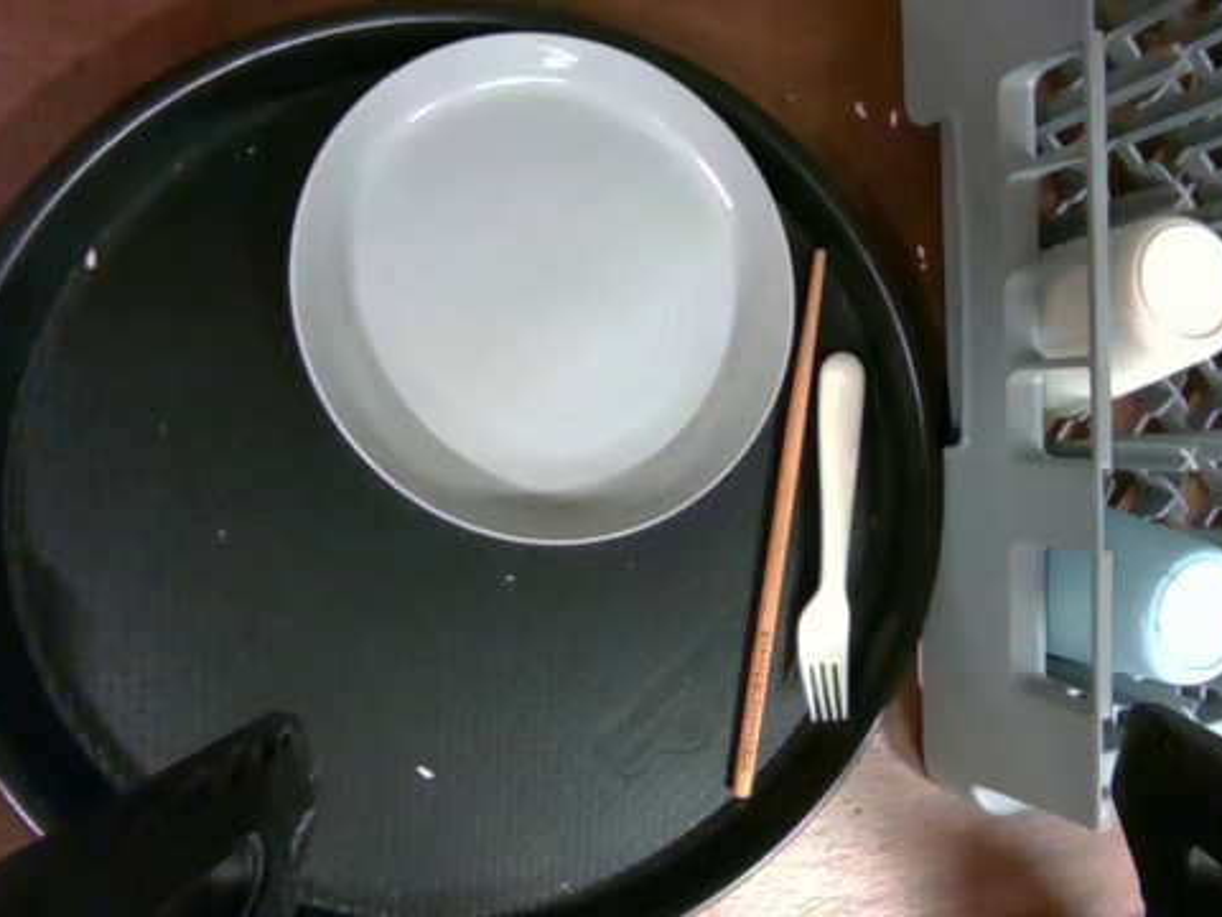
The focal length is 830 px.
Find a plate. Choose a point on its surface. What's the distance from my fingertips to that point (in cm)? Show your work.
Where the fingertips would meet: pixel (714, 752), depth ~ 9.5 cm
Plate: pixel (543, 278), depth ~ 32.0 cm
Ahead = object depth - fingertip depth = 32.0 - 9.5 = 22.5 cm
Right of the fingertips ~ -6.8 cm
Down from the fingertips ~ -10.4 cm
Total distance = sqrt(ahead**2 + right**2 + down**2) = sqrt(22.5**2 + (-6.8)**2 + (-10.4)**2) = 25.7 cm
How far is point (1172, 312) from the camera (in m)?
0.304
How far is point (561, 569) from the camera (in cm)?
32.8
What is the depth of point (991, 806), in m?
0.373
